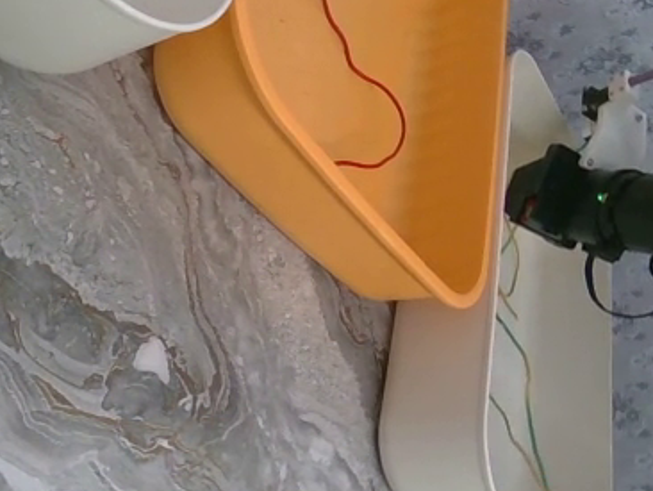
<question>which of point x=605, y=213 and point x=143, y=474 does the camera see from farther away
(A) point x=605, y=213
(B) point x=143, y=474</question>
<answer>(A) point x=605, y=213</answer>
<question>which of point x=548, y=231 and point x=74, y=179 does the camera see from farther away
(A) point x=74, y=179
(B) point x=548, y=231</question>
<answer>(B) point x=548, y=231</answer>
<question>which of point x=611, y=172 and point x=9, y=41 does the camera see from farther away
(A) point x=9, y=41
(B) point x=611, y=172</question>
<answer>(B) point x=611, y=172</answer>
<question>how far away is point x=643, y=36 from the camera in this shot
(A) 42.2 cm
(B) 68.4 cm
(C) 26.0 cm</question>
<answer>(B) 68.4 cm</answer>
